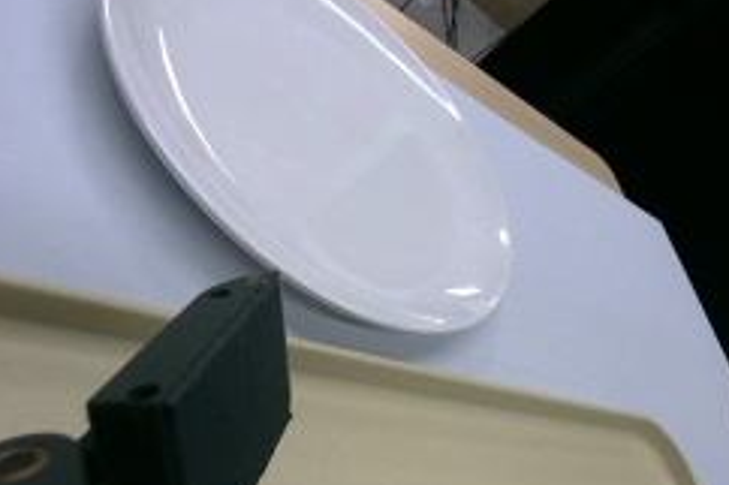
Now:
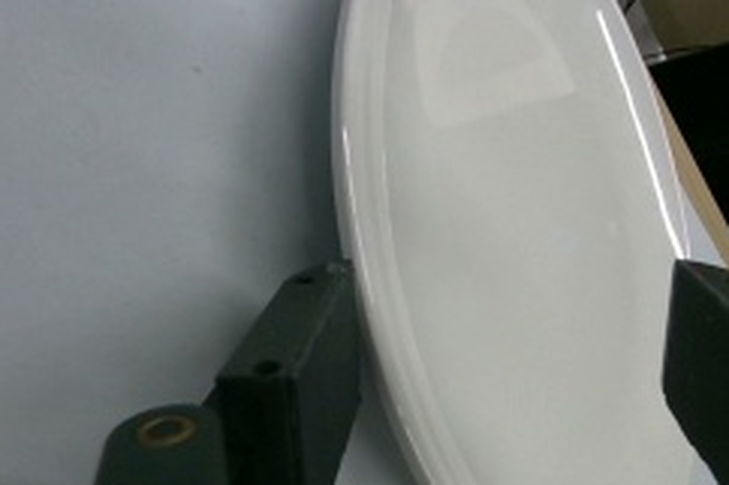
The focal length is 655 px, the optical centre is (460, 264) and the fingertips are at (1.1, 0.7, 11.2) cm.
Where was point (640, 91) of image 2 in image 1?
[383, 34]
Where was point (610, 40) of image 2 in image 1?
[331, 3]
